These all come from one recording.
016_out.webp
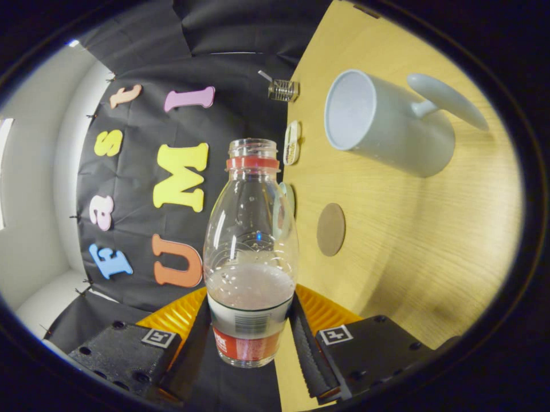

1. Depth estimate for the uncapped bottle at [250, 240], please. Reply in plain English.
3.8 inches.
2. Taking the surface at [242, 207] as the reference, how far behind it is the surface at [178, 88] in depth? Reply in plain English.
Depth difference is 26.3 inches.
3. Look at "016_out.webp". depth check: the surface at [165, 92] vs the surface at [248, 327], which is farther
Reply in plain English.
Probably the surface at [165, 92].
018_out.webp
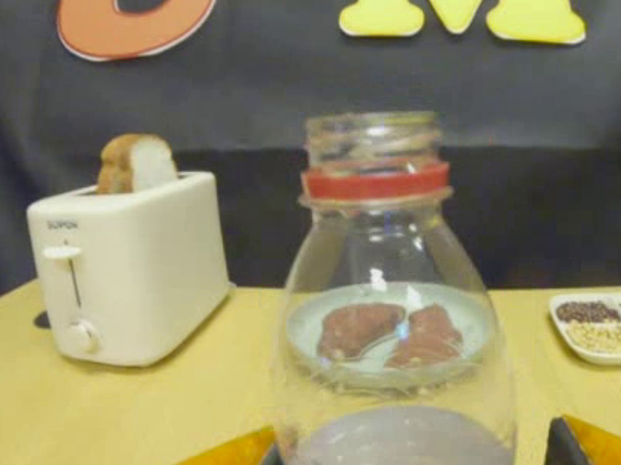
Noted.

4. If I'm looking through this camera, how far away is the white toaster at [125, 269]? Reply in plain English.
About 15.6 inches.
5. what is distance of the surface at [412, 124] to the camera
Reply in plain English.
4.0 inches from the camera.
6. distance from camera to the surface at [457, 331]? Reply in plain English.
Its depth is about 3.9 inches.
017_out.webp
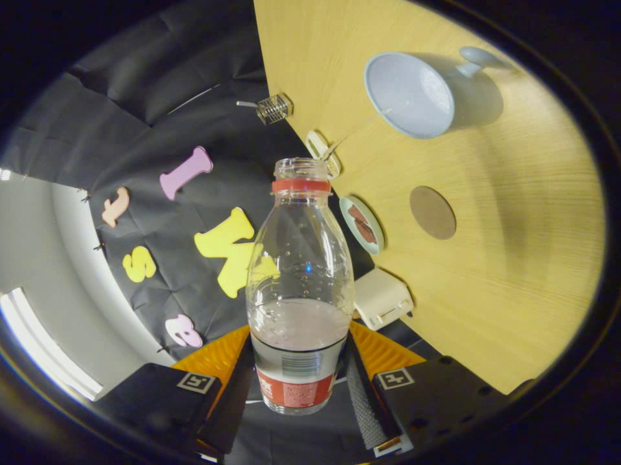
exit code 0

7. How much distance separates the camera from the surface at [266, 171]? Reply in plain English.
About 31.7 inches from the camera.
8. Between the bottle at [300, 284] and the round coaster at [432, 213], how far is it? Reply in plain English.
Looks like 13.0 inches.
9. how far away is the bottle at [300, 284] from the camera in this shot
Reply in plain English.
It's roughly 3.8 inches from the lens.
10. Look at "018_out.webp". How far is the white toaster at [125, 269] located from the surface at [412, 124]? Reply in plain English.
Just about 13.7 inches.
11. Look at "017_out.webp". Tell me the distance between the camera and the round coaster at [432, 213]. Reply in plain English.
13.0 inches from the camera.
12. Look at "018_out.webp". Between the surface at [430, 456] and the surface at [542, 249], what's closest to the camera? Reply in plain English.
Going with the surface at [430, 456].
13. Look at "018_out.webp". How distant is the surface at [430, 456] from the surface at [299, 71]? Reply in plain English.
Around 24.1 inches, point to point.
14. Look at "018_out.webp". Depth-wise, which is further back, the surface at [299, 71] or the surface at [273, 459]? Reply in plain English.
That's the surface at [299, 71].
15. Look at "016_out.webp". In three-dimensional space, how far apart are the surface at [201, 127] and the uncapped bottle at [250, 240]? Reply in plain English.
That's roughly 35.8 inches.
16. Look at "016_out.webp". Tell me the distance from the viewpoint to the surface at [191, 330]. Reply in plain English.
Roughly 2.8 inches from the viewpoint.
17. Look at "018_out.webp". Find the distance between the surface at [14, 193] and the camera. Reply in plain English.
Roughly 28.2 inches from the viewpoint.
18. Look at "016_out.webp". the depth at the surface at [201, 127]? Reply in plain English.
Estimated at 31.5 inches.
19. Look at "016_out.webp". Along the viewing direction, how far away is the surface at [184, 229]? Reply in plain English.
Roughly 32.6 inches.
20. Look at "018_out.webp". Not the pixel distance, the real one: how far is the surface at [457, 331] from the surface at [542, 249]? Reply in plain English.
Estimated: 23.8 inches.
